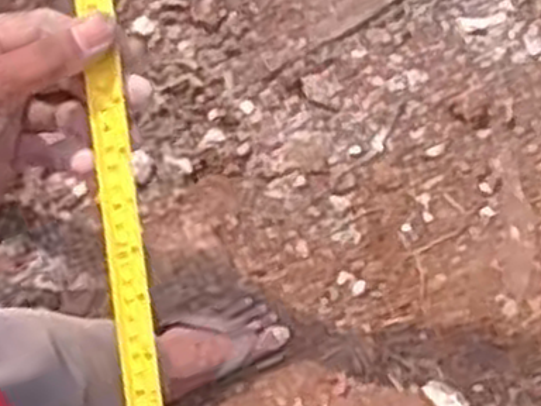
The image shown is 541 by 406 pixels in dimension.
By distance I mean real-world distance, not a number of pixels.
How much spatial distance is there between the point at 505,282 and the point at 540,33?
403 mm

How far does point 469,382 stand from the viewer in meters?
1.473

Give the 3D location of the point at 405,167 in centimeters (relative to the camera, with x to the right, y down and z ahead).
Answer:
(20.4, -5.3, 162.3)

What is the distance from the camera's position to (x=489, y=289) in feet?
5.092

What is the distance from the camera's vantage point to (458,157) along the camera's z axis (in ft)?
5.346

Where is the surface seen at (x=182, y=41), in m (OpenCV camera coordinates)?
(-0.131, -0.239, 1.624)

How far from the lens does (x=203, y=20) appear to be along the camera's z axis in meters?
1.630

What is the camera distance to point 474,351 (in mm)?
1504

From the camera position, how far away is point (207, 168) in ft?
5.280

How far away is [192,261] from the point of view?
4.829ft

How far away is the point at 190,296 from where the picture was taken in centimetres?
146.3

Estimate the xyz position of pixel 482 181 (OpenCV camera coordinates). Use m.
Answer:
(0.320, -0.032, 1.613)

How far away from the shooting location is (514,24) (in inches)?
65.92
